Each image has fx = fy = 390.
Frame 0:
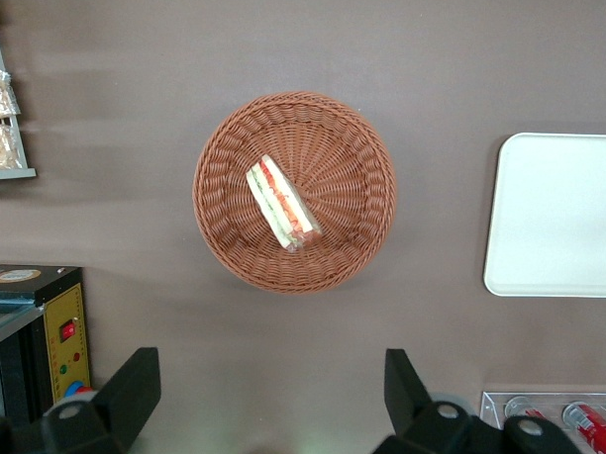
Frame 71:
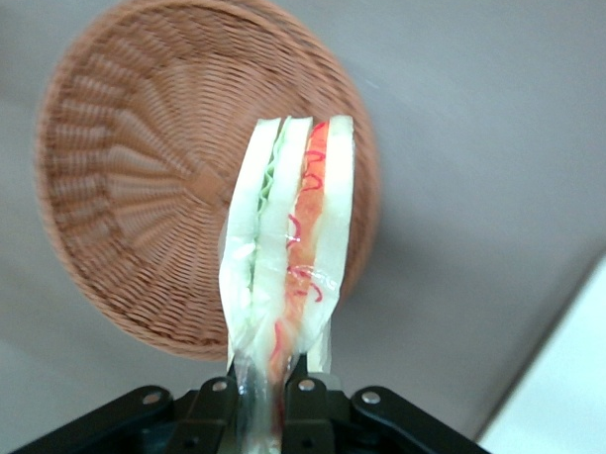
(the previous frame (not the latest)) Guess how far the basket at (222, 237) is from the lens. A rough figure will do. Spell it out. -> Fifty-nine centimetres.
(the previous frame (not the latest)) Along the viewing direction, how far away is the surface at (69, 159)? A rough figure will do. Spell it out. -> Sixty centimetres.
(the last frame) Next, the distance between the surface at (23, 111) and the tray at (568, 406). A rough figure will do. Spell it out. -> Fifty-eight centimetres.
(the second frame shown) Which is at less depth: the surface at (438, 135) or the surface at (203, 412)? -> The surface at (203, 412).
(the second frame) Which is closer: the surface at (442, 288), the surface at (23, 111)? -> The surface at (442, 288).
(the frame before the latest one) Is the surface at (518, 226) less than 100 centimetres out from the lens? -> Yes.
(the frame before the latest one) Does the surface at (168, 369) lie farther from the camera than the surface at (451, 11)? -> Yes.
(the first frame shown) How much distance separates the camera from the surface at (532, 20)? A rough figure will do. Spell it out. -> Fifty-six centimetres.
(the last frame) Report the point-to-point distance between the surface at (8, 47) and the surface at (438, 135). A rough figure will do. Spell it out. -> Forty-one centimetres.
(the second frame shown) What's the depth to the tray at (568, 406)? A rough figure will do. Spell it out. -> Thirty-two centimetres.
